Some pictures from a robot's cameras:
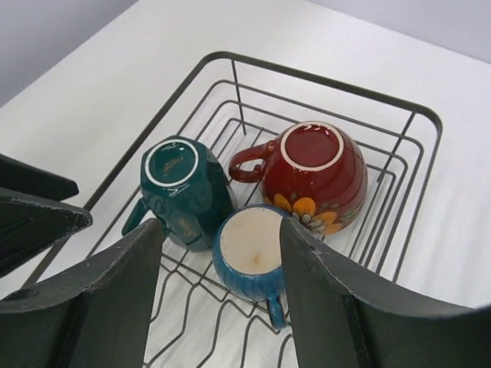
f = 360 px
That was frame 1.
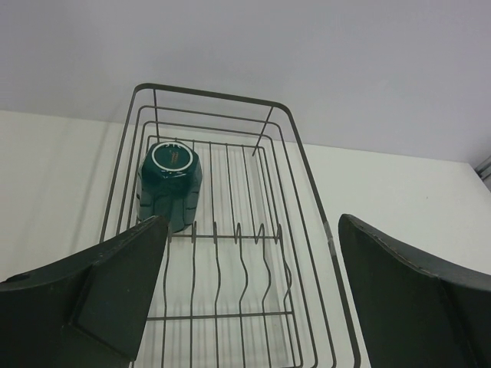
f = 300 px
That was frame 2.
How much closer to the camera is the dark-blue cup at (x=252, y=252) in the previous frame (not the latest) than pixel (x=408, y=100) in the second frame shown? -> 27.1 cm.
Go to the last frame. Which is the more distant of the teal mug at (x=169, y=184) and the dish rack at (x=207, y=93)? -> The dish rack.
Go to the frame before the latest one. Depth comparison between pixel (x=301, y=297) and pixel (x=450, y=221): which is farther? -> Pixel (x=450, y=221).
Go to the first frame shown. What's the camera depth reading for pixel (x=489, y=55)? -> 47.2 cm.
